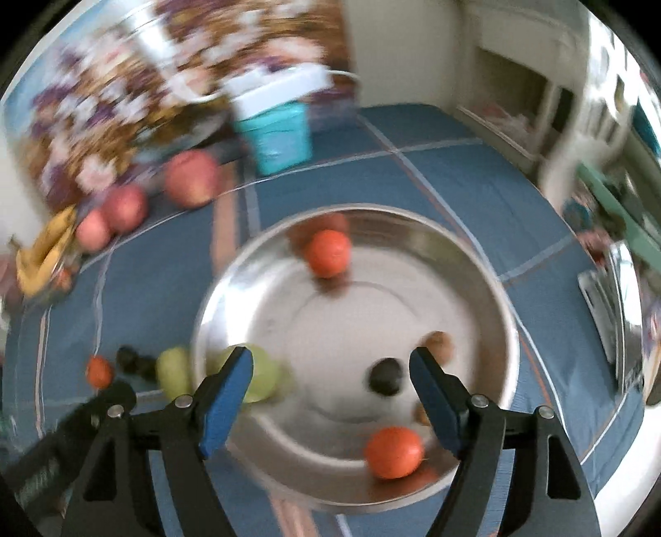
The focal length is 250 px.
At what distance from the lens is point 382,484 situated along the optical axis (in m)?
0.119

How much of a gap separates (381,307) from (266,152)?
22.1 centimetres

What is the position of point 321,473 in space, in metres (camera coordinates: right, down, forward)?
(-0.005, 0.124, 0.132)

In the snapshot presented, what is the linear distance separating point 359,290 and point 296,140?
0.202 metres

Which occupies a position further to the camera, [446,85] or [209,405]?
[446,85]

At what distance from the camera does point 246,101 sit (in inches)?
8.27

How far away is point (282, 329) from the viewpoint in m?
0.196

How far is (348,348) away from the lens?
0.604 ft

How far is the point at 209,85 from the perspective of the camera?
9.23 inches

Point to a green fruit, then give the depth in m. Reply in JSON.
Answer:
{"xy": [265, 378], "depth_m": 0.145}

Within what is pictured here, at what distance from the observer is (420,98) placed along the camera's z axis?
38.9cm

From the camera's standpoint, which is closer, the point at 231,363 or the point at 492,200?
the point at 231,363

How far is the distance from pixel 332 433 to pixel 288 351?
7.0cm

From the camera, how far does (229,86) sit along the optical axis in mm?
189

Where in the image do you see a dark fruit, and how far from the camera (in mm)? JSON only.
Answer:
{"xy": [386, 376], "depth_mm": 153}

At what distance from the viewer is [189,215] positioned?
274mm

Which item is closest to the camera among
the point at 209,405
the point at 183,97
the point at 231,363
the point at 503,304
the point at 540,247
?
the point at 209,405

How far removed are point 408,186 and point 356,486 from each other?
0.937ft

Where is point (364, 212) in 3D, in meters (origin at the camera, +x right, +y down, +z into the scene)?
(0.030, -0.061, 0.208)
